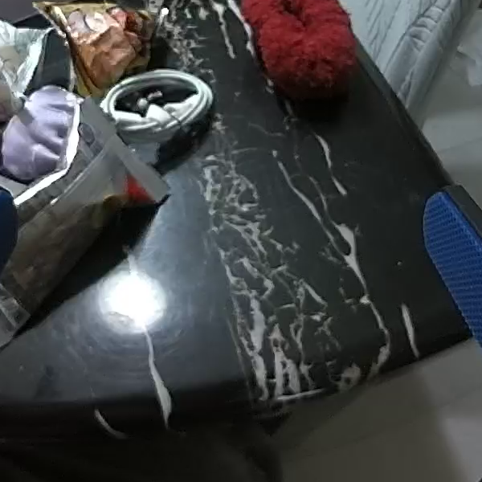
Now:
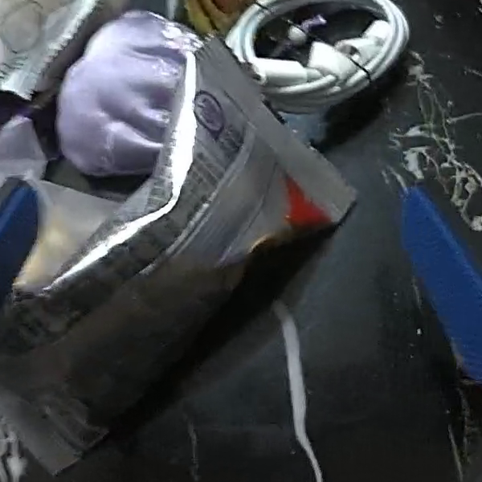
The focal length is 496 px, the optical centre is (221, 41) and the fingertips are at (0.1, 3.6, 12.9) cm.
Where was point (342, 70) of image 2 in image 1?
[163, 119]
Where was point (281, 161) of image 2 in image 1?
[124, 163]
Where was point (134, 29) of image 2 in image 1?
[49, 95]
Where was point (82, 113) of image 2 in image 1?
[17, 140]
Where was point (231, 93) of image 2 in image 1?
[97, 127]
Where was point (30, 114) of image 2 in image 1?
out of view
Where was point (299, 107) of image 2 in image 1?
[139, 139]
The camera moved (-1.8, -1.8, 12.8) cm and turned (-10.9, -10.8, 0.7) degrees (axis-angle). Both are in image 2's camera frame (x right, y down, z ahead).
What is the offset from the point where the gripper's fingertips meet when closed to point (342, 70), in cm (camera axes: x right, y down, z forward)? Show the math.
Same point in image 1: (163, 119)
Lens distortion: small
Without the rotation = (163, 119) rotated by (10.9, 10.8, -0.7) degrees = (258, 24)
Disparity in x = 258 - 342 = -84 px
Pixels from centre = 258 - 221 = 37 px
Depth = (focal length * move right - pixels from centre * move ahead) / disparity = (496 * (-1.8) - 37 * 12.8) / (-84) = (-892.8 - 473.6) / (-84) = -1366.4 / (-84) = 16.3 cm
Right of the camera = (x - centre x) * depth / focal length = (342 - 221) * 16.3 / 496 = 4.0 cm
Down from the camera = (y - centre y) * depth / focal length = (70 - 41) * 16.3 / 496 = 1.0 cm
Offset = (right, down, depth) - fingertips = (4.0, 1.0, 16.3) - (0.1, 3.6, 12.9) = (3.9, -2.6, 3.4) cm
Between the fingers? no
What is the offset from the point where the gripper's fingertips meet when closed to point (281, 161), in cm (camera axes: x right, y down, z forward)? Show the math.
Same point in image 1: (124, 163)
Lens distortion: small
Without the rotation = (124, 163) rotated by (10.9, 10.8, -0.7) degrees = (221, 65)
Disparity in y = 65 - 161 = -96 px
Pixels from centre = 65 - 41 = 24 px
Depth = (focal length * move down - pixels from centre * move ahead) / disparity = (496 * (-1.8) - 24 * 12.8) / (-96) = (-892.8 - 307.2) / (-96) = -1200 / (-96) = 12.5 cm
Right of the camera = (x - centre x) * depth / focal length = (281 - 221) * 12.5 / 496 = 1.5 cm
Down from the camera = (y - centre y) * depth / focal length = (161 - 41) * 12.5 / 496 = 3.0 cm
Offset = (right, down, depth) - fingertips = (1.5, 3.0, 12.5) - (0.1, 3.6, 12.9) = (1.4, -0.6, -0.4) cm
Between the fingers? yes
